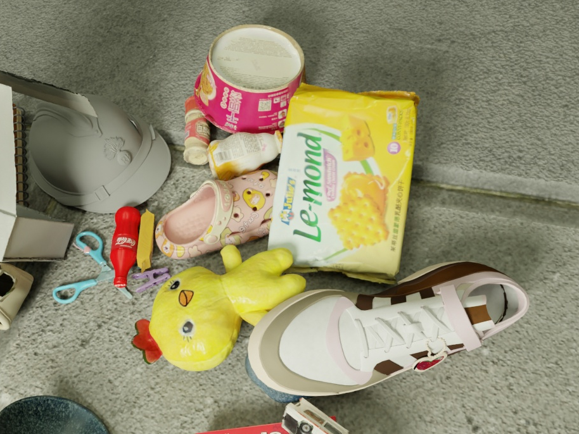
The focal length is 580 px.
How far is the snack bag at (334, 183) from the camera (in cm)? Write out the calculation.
Opposite edges: (375, 90), (349, 277)
Actual span across the view ≈ 23.3 cm
Span in pixels = √((375 − 349)² + (277 − 90)²) = 189 px
Depth = focal length × actual span / span in pixels = 580 × 23.3 / 189 = 71.5 cm
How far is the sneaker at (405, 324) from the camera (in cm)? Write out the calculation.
Opposite edges: (245, 359), (529, 299)
Actual span across the view ≈ 29.4 cm
Span in pixels = √((529 − 245)² + (359 − 299)²) = 290 px
Depth = focal length × actual span / span in pixels = 580 × 29.4 / 290 = 58.8 cm
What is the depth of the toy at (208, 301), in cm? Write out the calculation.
Opposite edges: (147, 363), (279, 248)
Actual span across the view ≈ 20.5 cm
Span in pixels = √((279 − 147)² + (363 − 248)²) = 175 px
Depth = focal length × actual span / span in pixels = 580 × 20.5 / 175 = 67.9 cm
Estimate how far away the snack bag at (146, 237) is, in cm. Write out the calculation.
Opposite edges: (149, 211), (142, 271)
Actual span across the view ≈ 8.3 cm
Span in pixels = √((149 − 142)² + (271 − 211)²) = 60 px
Depth = focal length × actual span / span in pixels = 580 × 8.3 / 60 = 80.2 cm
